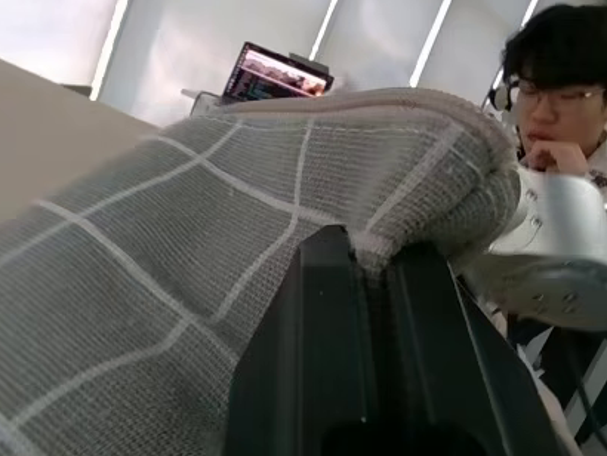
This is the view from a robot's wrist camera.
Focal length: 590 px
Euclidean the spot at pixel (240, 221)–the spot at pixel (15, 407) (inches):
2
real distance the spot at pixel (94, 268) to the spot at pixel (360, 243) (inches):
2
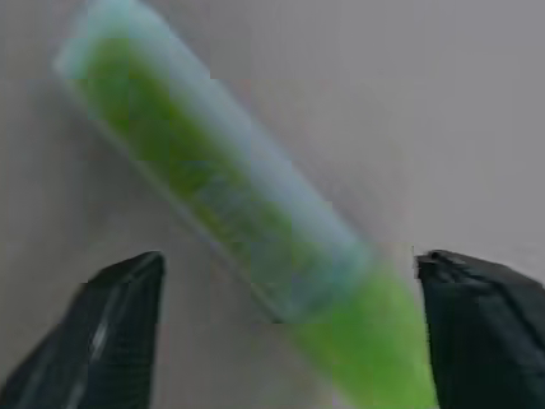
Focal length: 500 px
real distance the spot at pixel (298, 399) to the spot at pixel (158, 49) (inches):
3
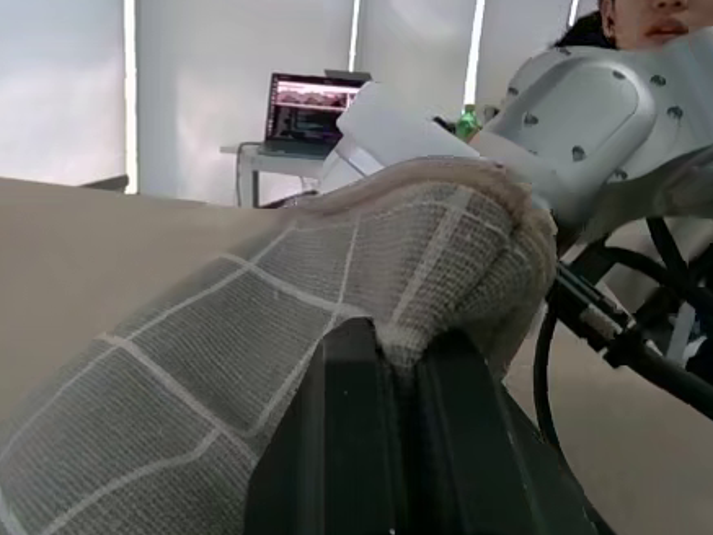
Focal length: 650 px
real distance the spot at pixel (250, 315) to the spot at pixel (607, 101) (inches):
6
